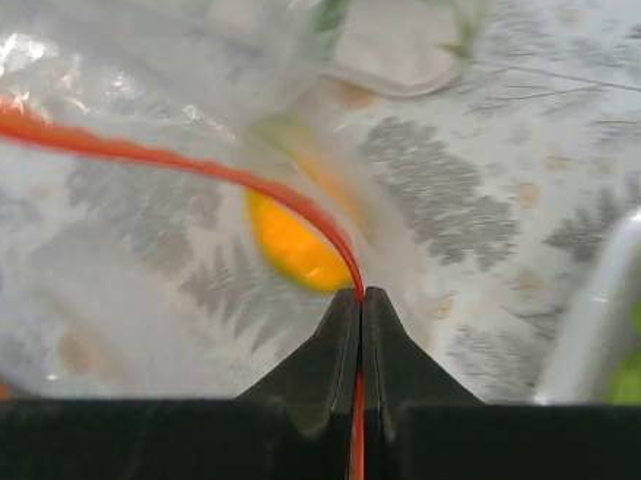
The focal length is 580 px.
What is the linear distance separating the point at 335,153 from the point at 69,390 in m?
0.319

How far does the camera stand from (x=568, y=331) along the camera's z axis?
0.888 feet

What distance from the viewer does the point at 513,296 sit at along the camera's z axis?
380 millimetres

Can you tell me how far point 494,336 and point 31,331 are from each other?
1.336 ft

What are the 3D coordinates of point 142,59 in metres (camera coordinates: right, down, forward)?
(-0.146, -0.149, 0.480)

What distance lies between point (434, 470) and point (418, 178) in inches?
14.88

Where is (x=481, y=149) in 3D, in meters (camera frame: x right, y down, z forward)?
(0.110, -0.062, 0.383)

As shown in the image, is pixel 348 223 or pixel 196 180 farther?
pixel 196 180

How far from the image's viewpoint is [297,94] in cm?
43.1

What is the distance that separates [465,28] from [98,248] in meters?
0.348

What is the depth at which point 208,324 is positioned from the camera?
1.537ft

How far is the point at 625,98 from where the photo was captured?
34.7 cm

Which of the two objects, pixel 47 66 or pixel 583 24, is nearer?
pixel 583 24

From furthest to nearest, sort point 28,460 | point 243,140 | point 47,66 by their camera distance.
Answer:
point 47,66
point 243,140
point 28,460

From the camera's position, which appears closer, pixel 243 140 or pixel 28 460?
pixel 28 460

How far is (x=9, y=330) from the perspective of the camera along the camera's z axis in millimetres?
547

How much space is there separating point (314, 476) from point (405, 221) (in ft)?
1.194

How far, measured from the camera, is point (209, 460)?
0.032m

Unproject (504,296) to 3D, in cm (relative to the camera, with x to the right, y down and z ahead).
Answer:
(12.5, 3.9, 38.2)

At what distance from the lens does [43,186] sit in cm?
52.5

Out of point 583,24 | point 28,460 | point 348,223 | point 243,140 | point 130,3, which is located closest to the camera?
point 28,460

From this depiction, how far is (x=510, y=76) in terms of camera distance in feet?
1.224

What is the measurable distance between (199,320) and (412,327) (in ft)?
0.573
